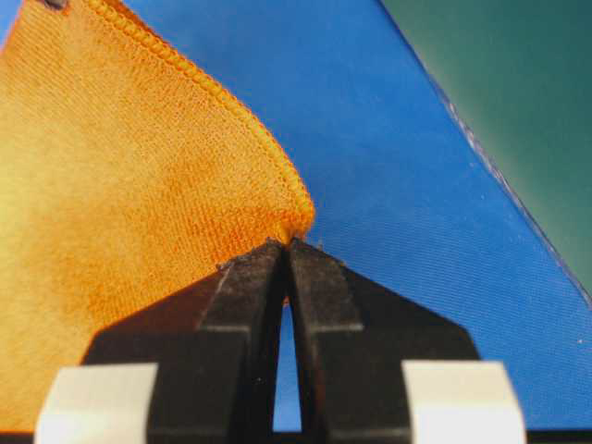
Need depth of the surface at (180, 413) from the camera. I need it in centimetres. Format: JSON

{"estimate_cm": 7.7}

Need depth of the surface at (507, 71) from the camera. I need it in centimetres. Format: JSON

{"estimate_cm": 28.8}

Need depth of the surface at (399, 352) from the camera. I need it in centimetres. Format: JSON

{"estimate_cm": 8.1}

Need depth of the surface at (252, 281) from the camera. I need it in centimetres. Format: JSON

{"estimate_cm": 11.5}

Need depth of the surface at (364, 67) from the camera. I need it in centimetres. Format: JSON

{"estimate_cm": 29.6}

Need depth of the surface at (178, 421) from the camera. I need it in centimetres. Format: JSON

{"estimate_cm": 7.7}

